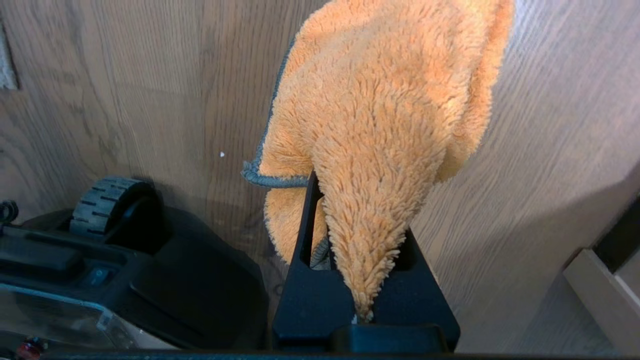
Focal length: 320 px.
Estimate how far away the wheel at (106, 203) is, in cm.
47.3
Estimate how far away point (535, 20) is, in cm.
36.7
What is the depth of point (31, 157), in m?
0.543
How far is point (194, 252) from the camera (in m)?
0.504
